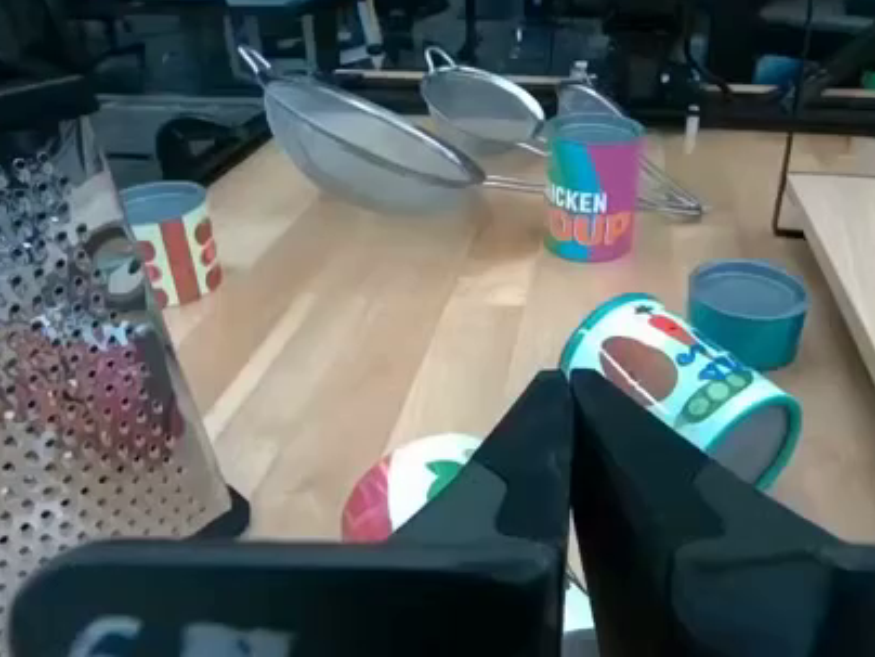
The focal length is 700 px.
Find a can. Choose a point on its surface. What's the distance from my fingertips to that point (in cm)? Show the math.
Where the fingertips would meet: at (562, 396), depth ~ 11.0 cm
Can: at (730, 410), depth ~ 25.8 cm
Ahead = object depth - fingertip depth = 25.8 - 11.0 = 14.8 cm
Right of the fingertips ~ 7.6 cm
Down from the fingertips ~ 3.1 cm
Straight-line distance = sqrt(ahead**2 + right**2 + down**2) = sqrt(14.8**2 + 7.6**2 + 3.1**2) = 16.9 cm
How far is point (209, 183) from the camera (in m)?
0.607
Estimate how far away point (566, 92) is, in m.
0.662
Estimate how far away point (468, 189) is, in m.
0.514
